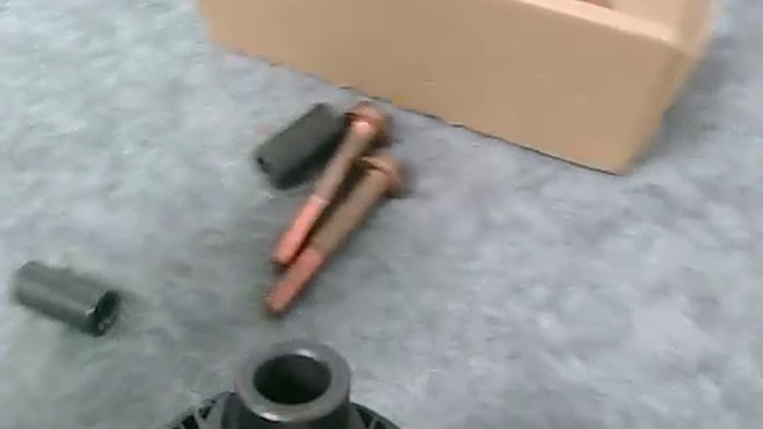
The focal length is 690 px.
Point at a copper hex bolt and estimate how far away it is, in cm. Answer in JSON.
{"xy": [368, 129], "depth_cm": 26.7}
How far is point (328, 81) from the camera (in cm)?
29.5
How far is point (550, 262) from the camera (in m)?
0.251
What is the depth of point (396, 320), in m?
0.246
